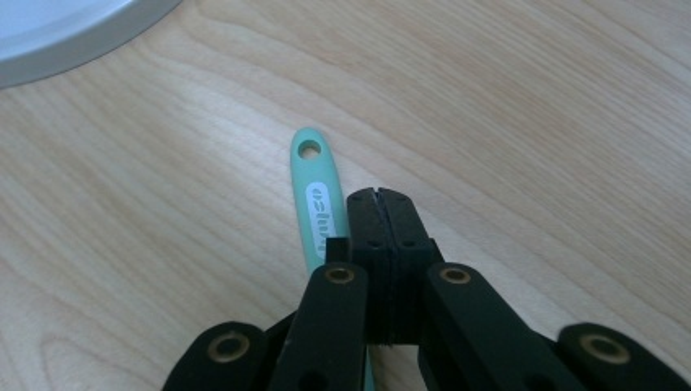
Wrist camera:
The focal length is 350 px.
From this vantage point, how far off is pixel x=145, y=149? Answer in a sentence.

It's roughly 12.1 cm from the lens.

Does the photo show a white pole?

No.

